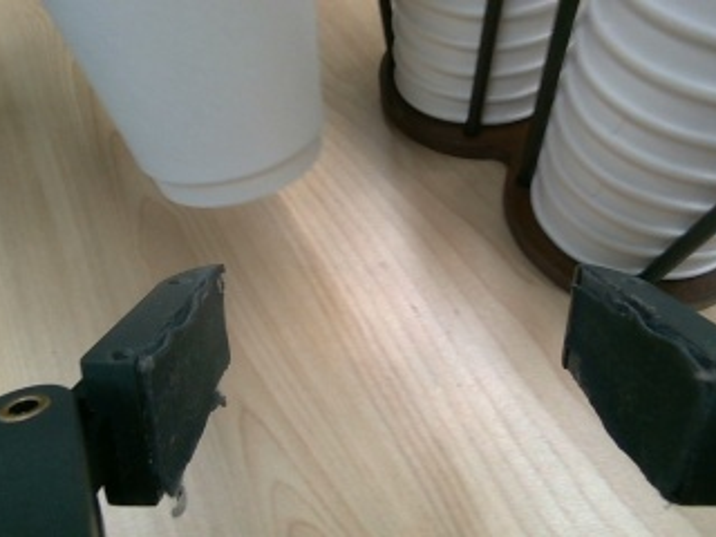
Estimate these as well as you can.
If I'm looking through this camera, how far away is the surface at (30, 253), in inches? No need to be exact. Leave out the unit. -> 9
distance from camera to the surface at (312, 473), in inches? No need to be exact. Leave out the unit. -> 7
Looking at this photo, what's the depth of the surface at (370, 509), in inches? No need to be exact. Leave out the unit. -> 7
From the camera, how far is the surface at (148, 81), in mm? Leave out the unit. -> 119
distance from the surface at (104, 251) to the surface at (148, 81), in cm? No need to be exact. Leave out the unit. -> 14
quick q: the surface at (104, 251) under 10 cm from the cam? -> No.
